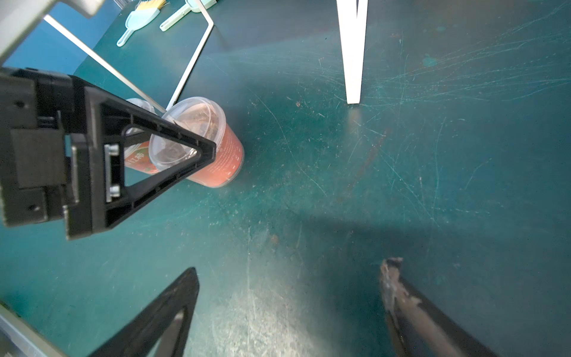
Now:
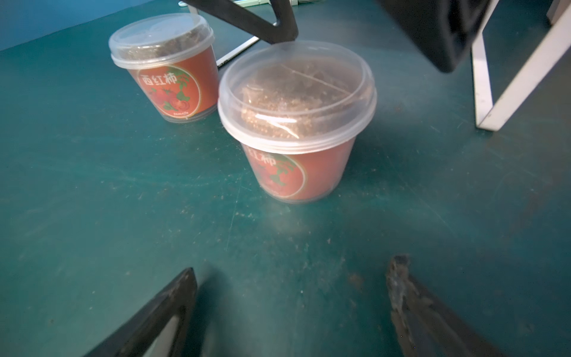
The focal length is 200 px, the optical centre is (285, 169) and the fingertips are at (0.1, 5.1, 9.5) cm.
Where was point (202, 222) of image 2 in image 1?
[194, 236]
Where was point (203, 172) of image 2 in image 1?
[185, 204]
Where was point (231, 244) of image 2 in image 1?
[211, 242]
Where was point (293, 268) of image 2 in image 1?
[243, 243]
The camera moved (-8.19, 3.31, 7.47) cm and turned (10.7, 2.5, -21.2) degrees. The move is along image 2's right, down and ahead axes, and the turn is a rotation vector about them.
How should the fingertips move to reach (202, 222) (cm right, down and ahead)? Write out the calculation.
Match in image 1: (194, 236)
Lens distortion: small
With the camera's turn undone = (194, 236) rotated by (-10.7, -2.5, 21.2) degrees = (150, 238)
Parallax in x = 150 - 202 = -52 px
Pixels from centre = 150 - 285 = -135 px
Depth = (focal length * move right - pixels from centre * move ahead) / parallax = (200 * (-8.19) - (-135) * 7.47) / (-52) = (-1638 - (-1008.45)) / (-52) = -629.55 / (-52) = 12.1 cm
Right of the camera ~ -5.0 cm
Down from the camera ~ 3.0 cm
Offset = (right, down, depth) - fingertips = (-5.0, 3.0, 12.1) - (0.1, 5.1, 9.5) = (-5.1, -2.1, 2.6) cm
Between the fingers? no
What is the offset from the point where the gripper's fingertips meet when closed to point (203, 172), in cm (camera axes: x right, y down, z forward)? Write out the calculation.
Match in image 1: (185, 204)
Lens distortion: small
With the camera's turn undone = (185, 204) rotated by (-10.7, -2.5, 21.2) degrees = (157, 201)
Parallax in x = 157 - 203 = -46 px
Pixels from centre = 157 - 285 = -128 px
Depth = (focal length * move right - pixels from centre * move ahead) / parallax = (200 * (-8.19) - (-128) * 7.47) / (-46) = (-1638 - (-956.16)) / (-46) = -681.84 / (-46) = 14.8 cm
Right of the camera = (x - centre x) * depth / focal length = (203 - 285) * 14.8 / 200 = -6.1 cm
Down from the camera = (y - centre y) * depth / focal length = (172 - 169) * 14.8 / 200 = 0.2 cm
Offset = (right, down, depth) - fingertips = (-6.1, 0.2, 14.8) - (0.1, 5.1, 9.5) = (-6.2, -4.9, 5.3) cm
Between the fingers? no
